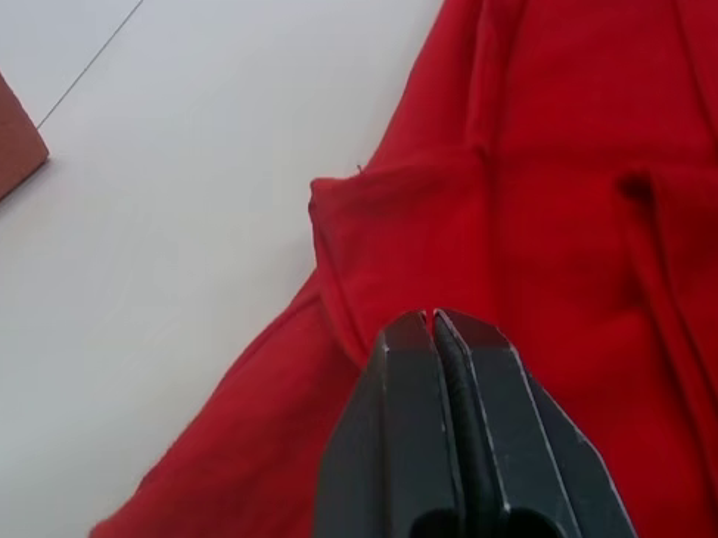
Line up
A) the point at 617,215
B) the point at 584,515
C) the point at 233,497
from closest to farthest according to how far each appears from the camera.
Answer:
the point at 584,515 → the point at 233,497 → the point at 617,215

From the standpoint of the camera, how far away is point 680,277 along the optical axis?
119 millimetres

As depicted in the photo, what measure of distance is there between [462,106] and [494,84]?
1.6 centimetres

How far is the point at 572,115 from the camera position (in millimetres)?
165

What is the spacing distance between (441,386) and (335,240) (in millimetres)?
65

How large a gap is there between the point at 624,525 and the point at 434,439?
0.02 meters

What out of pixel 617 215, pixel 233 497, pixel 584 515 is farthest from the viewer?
pixel 617 215

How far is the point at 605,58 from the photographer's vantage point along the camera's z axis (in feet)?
0.60

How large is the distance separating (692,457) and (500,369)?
0.175 ft

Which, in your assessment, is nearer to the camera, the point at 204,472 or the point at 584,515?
the point at 584,515

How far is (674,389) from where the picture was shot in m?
0.11

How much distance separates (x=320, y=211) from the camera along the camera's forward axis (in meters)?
0.14

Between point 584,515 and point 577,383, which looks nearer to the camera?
point 584,515

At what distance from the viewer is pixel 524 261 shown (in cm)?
12.7

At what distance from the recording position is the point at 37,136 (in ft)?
0.68

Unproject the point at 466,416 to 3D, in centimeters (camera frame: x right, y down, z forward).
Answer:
(1.2, 1.7, 6.6)

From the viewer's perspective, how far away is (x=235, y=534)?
9.1 centimetres

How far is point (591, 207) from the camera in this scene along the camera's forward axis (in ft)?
0.45

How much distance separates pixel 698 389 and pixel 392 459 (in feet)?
0.24

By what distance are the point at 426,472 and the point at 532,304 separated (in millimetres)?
68

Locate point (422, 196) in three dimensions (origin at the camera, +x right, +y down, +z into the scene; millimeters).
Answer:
(15, -17, 138)

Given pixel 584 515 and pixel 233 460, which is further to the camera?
pixel 233 460

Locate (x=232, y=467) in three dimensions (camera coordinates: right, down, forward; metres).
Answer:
(-0.021, 0.033, 0.097)
